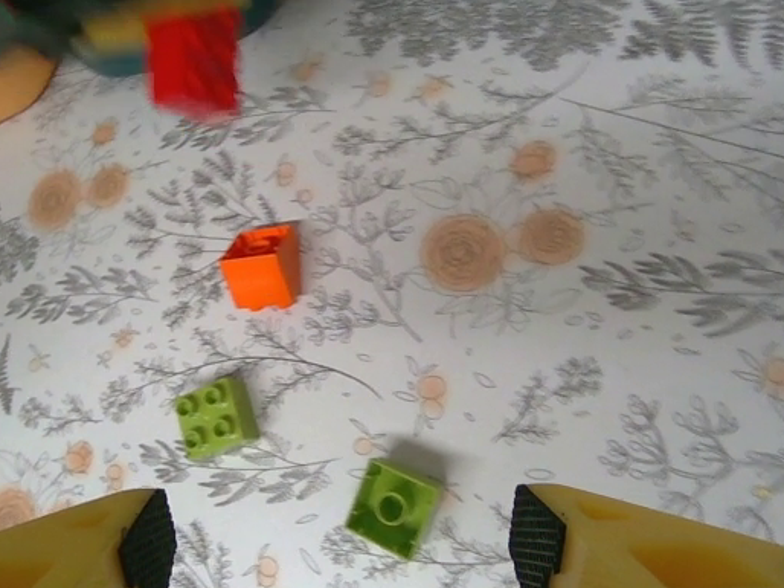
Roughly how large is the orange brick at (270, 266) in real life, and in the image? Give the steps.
True size ≈ 4.0 cm
Edge pixels: (222, 272), (301, 263)
Apparent size = √((301 − 222)² + (272 − 263)²) = 80 px
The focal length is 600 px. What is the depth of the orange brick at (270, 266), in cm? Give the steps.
Depth = focal length × true size ÷ apparent size = 600 × 4.0 ÷ 80 = 30.0 cm
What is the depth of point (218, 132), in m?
0.35
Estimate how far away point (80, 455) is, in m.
0.33
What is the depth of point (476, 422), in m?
0.27
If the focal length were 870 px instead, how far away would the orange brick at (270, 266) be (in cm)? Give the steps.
Depth = focal length × true size ÷ apparent size = 870 × 4.0 ÷ 80 = 43.5 cm
